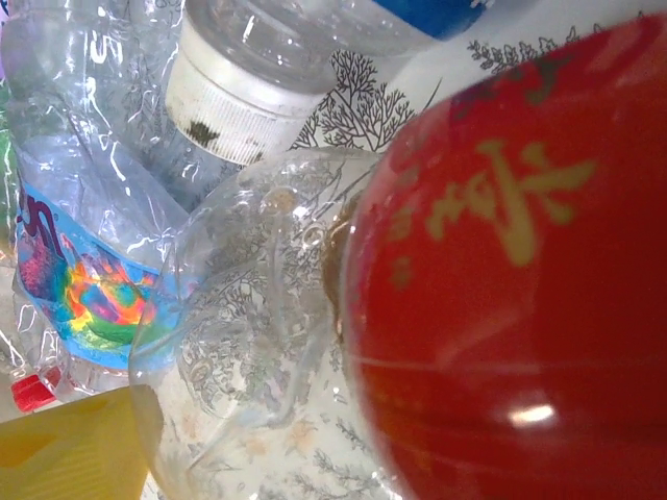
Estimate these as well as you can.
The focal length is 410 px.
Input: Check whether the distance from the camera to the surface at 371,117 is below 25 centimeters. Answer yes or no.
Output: Yes
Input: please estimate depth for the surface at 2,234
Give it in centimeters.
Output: The depth of the surface at 2,234 is 20.9 centimeters.
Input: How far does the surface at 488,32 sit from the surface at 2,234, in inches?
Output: The estimated distance from the surface at 488,32 to the surface at 2,234 is 9.6 inches.
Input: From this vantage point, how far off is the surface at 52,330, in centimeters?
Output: The surface at 52,330 is at a depth of 15.0 centimeters.
